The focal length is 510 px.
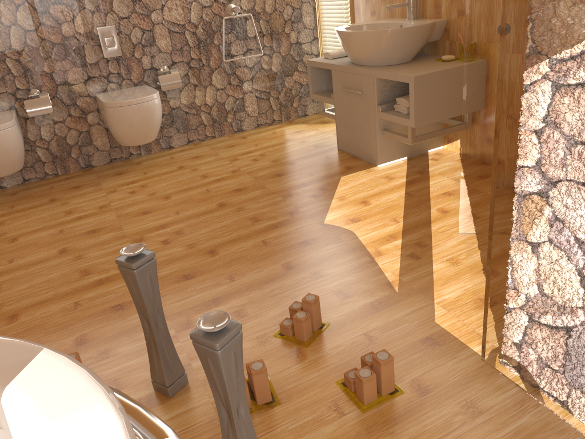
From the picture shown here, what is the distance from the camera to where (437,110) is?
269 centimetres

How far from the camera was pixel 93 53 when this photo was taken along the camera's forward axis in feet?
11.3

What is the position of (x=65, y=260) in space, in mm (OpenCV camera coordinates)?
(-1077, 194, 2402)

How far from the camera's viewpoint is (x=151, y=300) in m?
1.39

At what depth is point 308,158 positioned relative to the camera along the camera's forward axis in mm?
3365

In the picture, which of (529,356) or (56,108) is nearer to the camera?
(529,356)

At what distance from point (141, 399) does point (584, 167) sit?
1.31 meters

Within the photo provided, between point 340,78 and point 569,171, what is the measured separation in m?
2.26

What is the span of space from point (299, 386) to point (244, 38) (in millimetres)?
3074

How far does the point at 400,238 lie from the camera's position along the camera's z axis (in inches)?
87.8

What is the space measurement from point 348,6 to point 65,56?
2025mm

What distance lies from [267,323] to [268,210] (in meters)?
0.97

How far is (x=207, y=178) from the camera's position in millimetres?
3220

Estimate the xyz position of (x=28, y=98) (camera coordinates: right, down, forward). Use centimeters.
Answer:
(-175, -80, 337)

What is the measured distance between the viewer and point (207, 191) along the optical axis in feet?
9.88

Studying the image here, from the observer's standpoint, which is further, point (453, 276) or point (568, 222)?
point (453, 276)

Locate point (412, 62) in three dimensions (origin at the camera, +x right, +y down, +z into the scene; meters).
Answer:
(0.69, -0.90, 2.91)

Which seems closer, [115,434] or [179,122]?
[115,434]

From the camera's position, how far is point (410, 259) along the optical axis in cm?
206

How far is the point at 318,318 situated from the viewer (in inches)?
66.9

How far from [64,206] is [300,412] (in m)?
2.26

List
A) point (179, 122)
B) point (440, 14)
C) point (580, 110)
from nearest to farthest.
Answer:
point (580, 110) → point (440, 14) → point (179, 122)

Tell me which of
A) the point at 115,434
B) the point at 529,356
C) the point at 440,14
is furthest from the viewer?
the point at 440,14
